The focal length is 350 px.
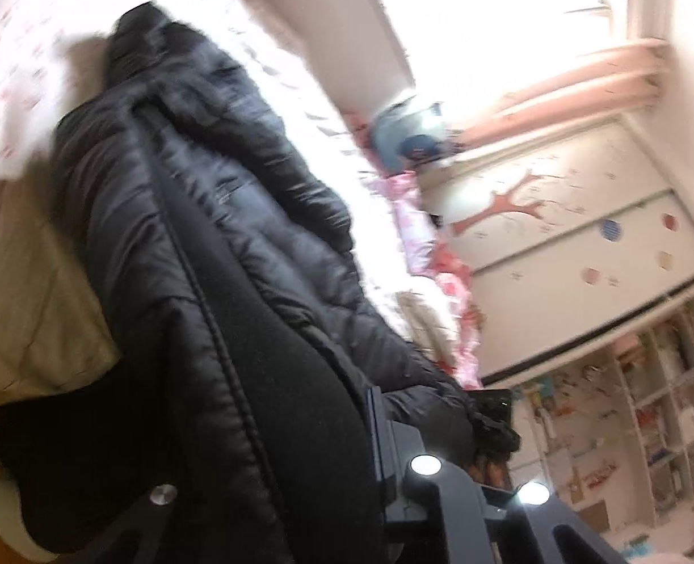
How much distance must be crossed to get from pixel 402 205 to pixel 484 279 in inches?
30.57

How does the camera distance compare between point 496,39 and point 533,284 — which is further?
point 533,284

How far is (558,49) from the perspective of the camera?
1.345 metres

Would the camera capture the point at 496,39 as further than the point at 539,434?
No

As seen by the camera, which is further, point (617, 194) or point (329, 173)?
point (617, 194)

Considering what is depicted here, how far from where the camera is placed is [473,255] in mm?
1990

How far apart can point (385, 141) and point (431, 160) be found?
1.236 ft

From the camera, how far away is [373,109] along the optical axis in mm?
1590

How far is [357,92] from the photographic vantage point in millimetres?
1485

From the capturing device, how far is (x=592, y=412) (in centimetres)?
175.7

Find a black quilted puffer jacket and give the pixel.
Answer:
(189, 228)

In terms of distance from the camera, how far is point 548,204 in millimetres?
1879

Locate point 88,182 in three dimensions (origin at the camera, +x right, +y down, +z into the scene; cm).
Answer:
(-14.5, -6.0, 15.2)

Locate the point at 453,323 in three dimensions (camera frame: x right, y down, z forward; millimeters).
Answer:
(353, 133, 1122)

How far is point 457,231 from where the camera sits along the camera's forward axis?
6.834 feet

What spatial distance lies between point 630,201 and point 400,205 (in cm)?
159.3

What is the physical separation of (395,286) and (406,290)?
1.93 inches

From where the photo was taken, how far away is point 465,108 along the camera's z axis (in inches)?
61.29
